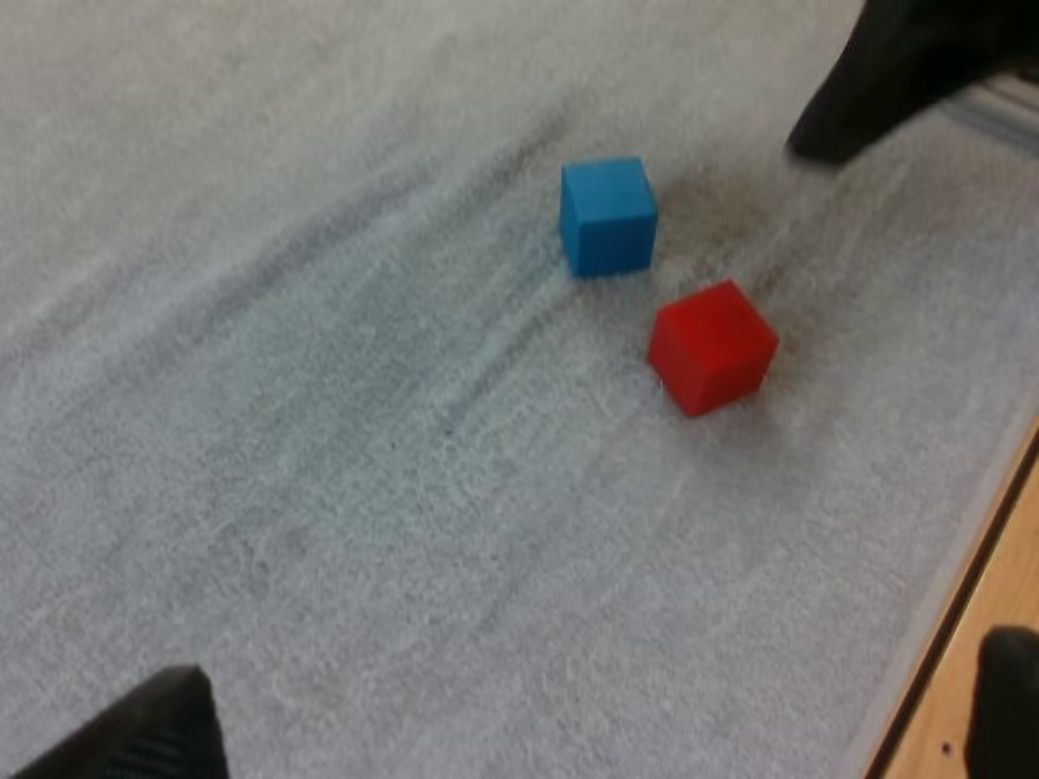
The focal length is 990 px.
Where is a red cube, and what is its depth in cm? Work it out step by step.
Location: (711, 349)
Endpoints: (663, 380), (759, 315)
Apparent size = √((759 - 663)² + (380 - 315)²) = 116 px
Real size ≈ 5.0 cm
Distance from the camera = focal length · real size / apparent size = 990 · 5.0 / 116 = 42.7 cm
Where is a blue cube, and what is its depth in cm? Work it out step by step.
Location: (607, 210)
Endpoints: (603, 161), (613, 273)
Apparent size = √((613 - 603)² + (273 - 161)²) = 112 px
Real size ≈ 5.2 cm
Distance from the camera = focal length · real size / apparent size = 990 · 5.2 / 112 = 46.0 cm
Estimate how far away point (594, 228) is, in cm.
45.5
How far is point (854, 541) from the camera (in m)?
0.402
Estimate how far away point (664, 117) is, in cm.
53.7
